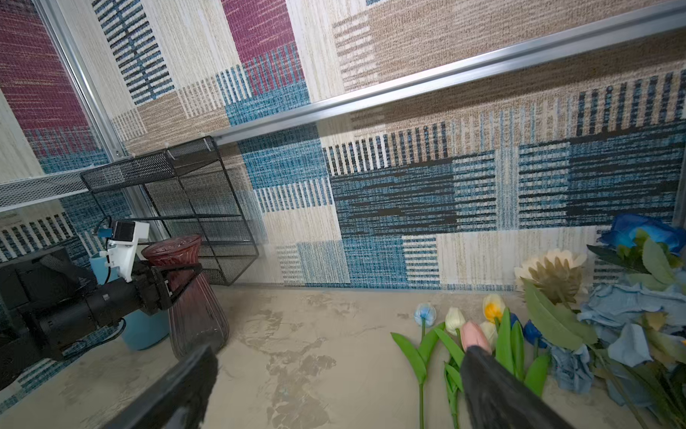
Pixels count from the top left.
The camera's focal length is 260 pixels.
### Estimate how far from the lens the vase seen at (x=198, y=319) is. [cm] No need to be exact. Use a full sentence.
The vase seen at (x=198, y=319) has a depth from the camera of 50 cm.

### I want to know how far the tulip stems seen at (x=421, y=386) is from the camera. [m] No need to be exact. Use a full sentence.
The range from the camera to the tulip stems seen at (x=421, y=386) is 0.35 m.

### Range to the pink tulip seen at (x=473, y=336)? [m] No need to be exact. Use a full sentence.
The z-distance from the camera to the pink tulip seen at (x=473, y=336) is 0.36 m.

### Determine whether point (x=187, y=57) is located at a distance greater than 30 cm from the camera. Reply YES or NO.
YES.

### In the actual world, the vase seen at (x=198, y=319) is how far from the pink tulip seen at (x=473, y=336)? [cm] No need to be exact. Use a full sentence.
In the real scene, the vase seen at (x=198, y=319) and the pink tulip seen at (x=473, y=336) are separated by 49 cm, point to point.

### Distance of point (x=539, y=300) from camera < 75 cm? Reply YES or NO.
YES.

